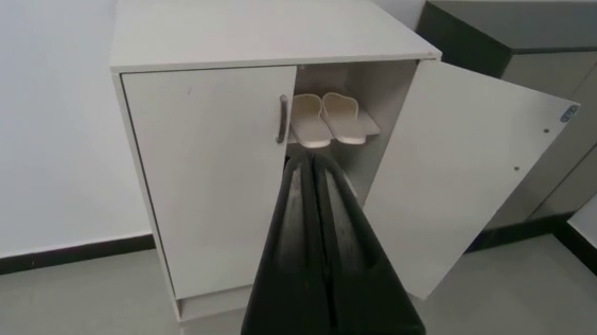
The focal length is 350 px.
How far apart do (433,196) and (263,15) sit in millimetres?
484

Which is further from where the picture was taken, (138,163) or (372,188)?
(372,188)

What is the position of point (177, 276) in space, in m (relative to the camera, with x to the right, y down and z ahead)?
(-0.266, 0.239, 0.740)

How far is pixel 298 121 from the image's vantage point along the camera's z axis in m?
0.696

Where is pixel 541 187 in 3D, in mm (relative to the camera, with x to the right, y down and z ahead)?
(716, 59, 1043)

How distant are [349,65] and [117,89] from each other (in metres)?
0.574

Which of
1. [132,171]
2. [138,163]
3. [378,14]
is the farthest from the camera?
[132,171]

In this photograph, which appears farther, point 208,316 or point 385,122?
point 208,316

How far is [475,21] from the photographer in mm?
722

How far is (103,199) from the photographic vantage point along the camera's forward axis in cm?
87.7

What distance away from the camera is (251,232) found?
0.729 m

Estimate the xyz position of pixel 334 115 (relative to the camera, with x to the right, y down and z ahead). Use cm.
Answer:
(7.5, -11.0, 73.3)

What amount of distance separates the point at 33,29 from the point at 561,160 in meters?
1.264

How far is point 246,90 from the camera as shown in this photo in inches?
19.45

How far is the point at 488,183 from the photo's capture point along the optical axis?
2.159 ft

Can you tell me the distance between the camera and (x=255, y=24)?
55.5 cm

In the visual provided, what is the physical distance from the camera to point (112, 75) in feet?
1.343

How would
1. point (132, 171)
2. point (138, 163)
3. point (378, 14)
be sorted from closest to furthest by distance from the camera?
point (138, 163) → point (378, 14) → point (132, 171)

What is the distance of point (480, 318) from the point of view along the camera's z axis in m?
1.073

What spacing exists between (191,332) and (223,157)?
0.600 m

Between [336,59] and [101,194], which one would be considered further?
[101,194]

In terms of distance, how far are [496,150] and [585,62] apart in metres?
0.298

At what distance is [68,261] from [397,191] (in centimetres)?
93.9
